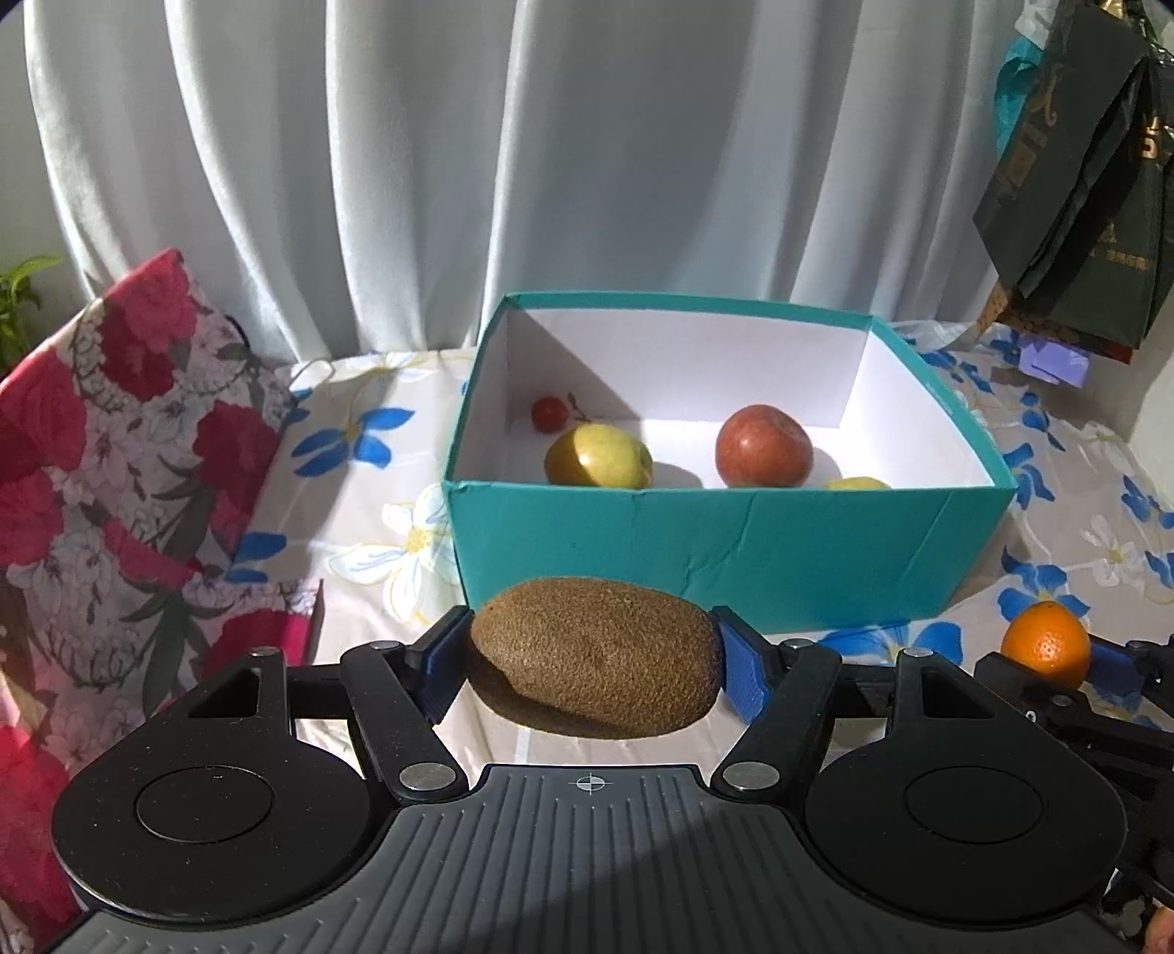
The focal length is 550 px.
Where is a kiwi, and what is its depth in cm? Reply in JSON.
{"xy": [564, 654], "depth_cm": 11.8}
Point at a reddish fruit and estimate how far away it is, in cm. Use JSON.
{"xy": [764, 448], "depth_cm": 33.7}
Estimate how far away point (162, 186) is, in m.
0.354
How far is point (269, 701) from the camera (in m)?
0.072
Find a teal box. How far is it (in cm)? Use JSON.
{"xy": [662, 369], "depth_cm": 41.1}
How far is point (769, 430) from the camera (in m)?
0.341
